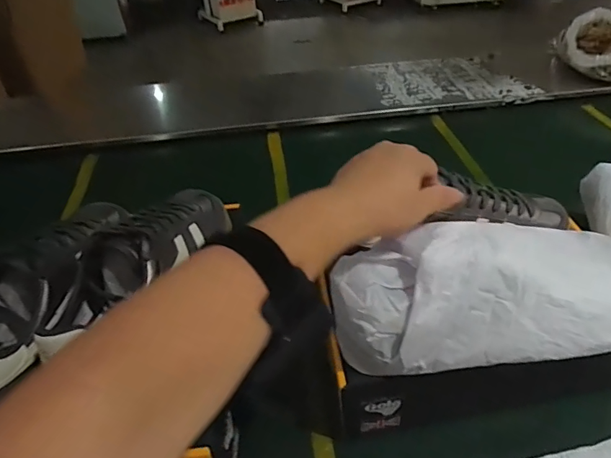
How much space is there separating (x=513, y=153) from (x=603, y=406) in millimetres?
672

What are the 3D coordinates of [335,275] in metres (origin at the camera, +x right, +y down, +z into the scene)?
(0.025, 0.036, 0.356)

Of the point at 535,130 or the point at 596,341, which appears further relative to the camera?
the point at 535,130

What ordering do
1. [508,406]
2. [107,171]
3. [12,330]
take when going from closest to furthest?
[12,330] → [508,406] → [107,171]

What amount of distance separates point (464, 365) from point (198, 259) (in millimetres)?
250

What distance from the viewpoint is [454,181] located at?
0.442 meters

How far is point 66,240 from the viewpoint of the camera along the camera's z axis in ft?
1.481

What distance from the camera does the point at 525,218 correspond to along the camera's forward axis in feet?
1.496

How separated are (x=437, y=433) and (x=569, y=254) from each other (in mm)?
227

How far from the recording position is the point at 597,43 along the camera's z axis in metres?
1.073

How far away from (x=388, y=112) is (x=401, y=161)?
2.324 feet

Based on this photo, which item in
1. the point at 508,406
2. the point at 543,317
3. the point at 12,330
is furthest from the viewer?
the point at 508,406

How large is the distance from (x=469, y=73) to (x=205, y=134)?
2.301 feet

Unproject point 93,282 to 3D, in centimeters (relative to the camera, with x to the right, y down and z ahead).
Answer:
(-18.2, 4.6, 41.4)

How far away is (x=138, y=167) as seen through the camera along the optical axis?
3.506 feet

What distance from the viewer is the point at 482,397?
47.3 cm

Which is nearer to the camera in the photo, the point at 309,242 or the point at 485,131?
the point at 309,242

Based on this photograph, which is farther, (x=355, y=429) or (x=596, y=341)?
(x=355, y=429)

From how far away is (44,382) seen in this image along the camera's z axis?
196mm

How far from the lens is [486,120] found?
1006 millimetres

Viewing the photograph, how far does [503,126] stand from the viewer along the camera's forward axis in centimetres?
100.0

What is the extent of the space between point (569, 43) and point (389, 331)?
3.548 feet

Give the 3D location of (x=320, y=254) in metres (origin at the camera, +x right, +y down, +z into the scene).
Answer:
(0.010, 0.016, 0.283)
